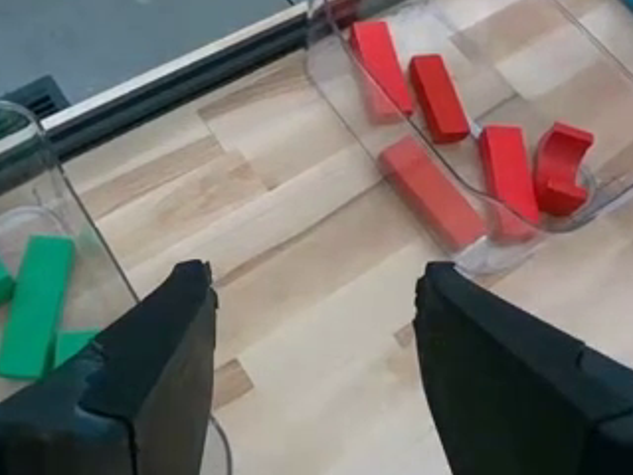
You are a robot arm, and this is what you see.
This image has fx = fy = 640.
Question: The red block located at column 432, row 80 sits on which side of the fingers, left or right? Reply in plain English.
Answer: In the photo, the red block located at column 432, row 80 is found to the right of the gripper.

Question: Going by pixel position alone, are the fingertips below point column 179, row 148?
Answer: Yes.

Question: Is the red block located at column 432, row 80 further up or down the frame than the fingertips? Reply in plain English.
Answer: In the frame, the red block located at column 432, row 80 appears further up.

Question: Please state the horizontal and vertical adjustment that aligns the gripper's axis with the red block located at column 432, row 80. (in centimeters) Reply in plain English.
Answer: The alignment correction needed for the red block located at column 432, row 80 in gripper coordinates is 12.6 cm to the right and 4.5 cm down.

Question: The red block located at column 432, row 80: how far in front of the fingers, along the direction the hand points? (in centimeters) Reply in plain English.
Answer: The forward distance from the fingertips along the gripper's axis to the red block located at column 432, row 80 is 41.1 cm.

